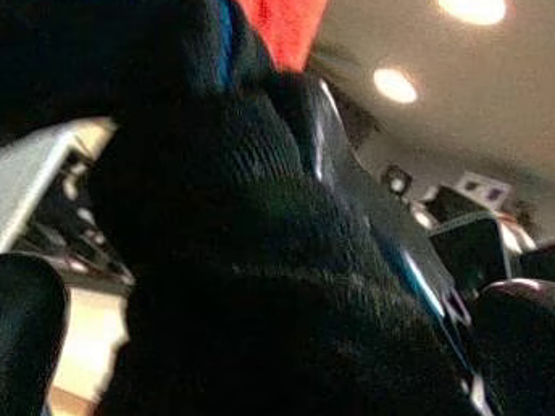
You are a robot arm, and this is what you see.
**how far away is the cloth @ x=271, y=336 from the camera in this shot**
about 8.5 cm

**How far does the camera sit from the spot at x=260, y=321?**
about 8.5 cm

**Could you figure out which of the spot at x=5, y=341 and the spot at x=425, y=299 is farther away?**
the spot at x=425, y=299

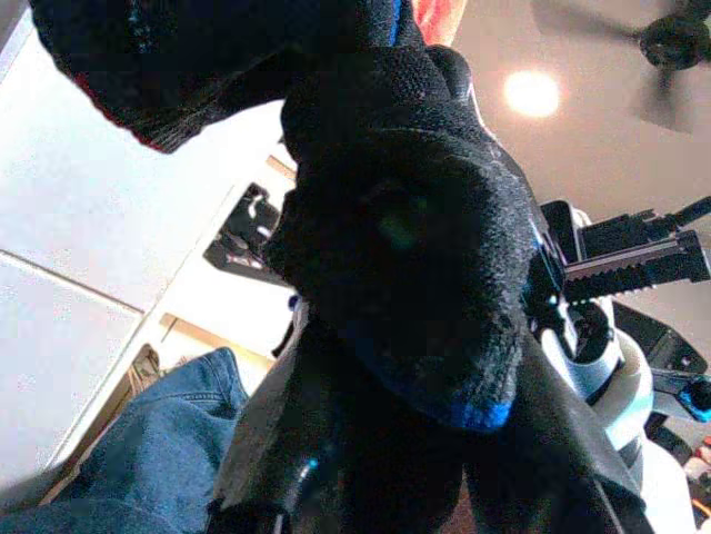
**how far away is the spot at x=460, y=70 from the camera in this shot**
about 8.6 cm

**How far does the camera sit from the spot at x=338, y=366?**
about 6.4 cm

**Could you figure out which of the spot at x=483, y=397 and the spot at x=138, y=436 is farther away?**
the spot at x=138, y=436

